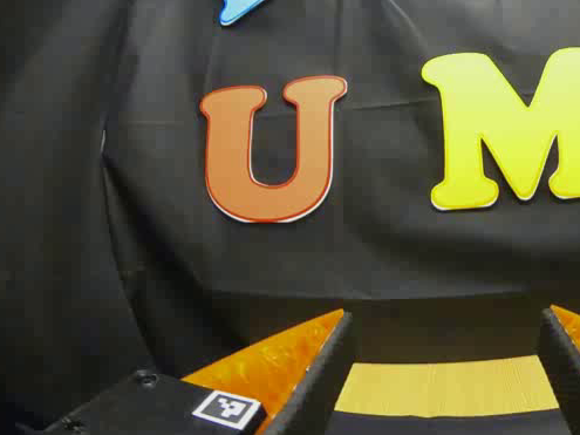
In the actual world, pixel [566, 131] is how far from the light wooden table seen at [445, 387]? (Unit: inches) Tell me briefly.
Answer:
The Euclidean distance from pixel [566, 131] to the light wooden table seen at [445, 387] measures 23.0 inches.
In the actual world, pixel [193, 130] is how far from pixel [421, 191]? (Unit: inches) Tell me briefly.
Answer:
The Euclidean distance from pixel [193, 130] to pixel [421, 191] measures 20.8 inches.
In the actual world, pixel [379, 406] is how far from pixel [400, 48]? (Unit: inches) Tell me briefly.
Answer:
The Euclidean distance from pixel [379, 406] to pixel [400, 48] measures 29.7 inches.
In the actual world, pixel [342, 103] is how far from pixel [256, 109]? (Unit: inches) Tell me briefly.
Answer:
The Euclidean distance from pixel [342, 103] to pixel [256, 109] measures 7.4 inches.
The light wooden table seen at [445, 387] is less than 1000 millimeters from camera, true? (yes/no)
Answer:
yes
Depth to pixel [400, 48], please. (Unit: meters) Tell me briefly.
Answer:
Pixel [400, 48] sits 0.600 meters from the camera.
